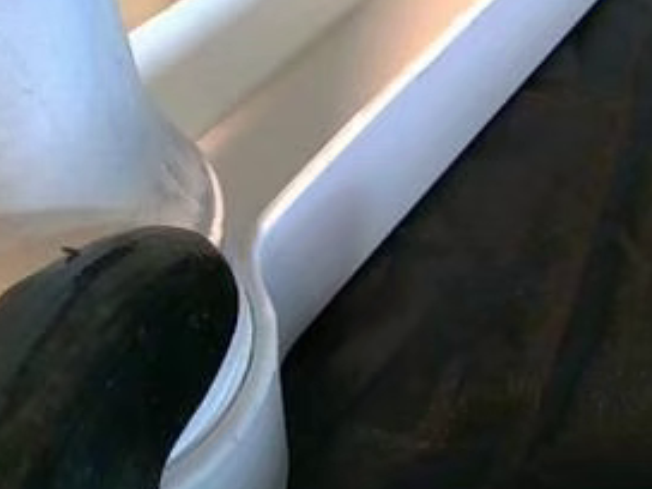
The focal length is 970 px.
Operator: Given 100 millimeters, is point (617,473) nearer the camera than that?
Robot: No.
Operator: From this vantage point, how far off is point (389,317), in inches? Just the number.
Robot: 6.4
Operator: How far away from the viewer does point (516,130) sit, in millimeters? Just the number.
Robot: 193
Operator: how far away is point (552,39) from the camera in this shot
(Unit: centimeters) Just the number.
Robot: 19.7
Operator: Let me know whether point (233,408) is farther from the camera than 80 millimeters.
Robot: Yes.
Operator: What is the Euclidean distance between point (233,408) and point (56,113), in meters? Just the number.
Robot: 0.038
